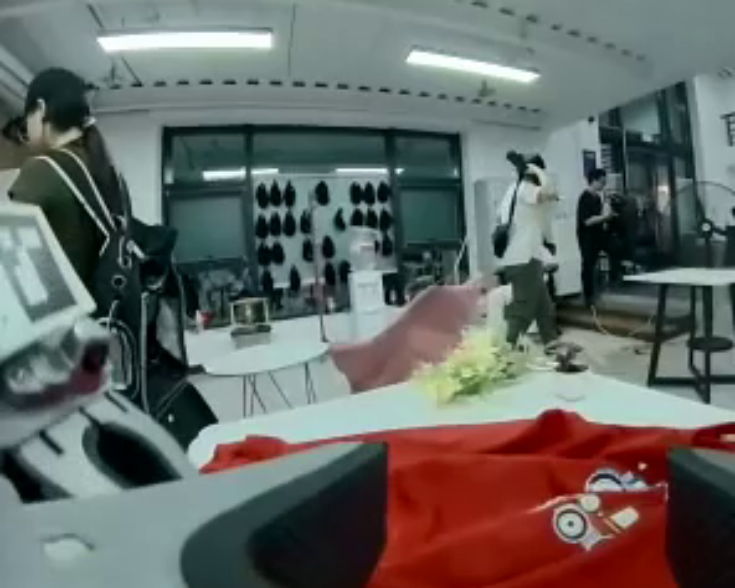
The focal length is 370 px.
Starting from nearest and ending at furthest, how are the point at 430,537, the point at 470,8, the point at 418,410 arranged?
the point at 430,537 < the point at 418,410 < the point at 470,8

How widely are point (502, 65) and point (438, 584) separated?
3313mm

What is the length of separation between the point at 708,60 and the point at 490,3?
2241 millimetres

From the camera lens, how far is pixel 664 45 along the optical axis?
2308mm

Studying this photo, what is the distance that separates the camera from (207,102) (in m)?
3.940

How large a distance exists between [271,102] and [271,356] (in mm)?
3428

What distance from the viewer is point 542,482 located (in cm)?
28.8

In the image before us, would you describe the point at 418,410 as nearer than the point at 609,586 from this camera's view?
No

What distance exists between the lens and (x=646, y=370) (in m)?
2.171

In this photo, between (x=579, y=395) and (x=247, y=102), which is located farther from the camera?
(x=247, y=102)

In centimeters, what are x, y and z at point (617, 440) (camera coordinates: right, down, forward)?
(22.9, 15.1, 29.7)

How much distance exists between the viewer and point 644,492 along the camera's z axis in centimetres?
22.8

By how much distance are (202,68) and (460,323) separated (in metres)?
3.461

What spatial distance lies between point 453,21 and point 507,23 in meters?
0.496

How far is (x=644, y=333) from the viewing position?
2.813 m

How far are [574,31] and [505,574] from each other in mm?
3672

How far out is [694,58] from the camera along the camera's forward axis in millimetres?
2238

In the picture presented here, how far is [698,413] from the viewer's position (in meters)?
0.334

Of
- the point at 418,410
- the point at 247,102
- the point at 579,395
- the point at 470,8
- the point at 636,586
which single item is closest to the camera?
the point at 636,586

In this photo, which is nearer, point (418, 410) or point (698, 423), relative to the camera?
point (698, 423)

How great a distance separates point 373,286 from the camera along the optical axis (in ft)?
13.363

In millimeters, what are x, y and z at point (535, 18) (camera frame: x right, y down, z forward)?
(1181, -2262, 2375)

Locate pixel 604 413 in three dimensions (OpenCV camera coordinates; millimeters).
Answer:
(296, 166, 413)
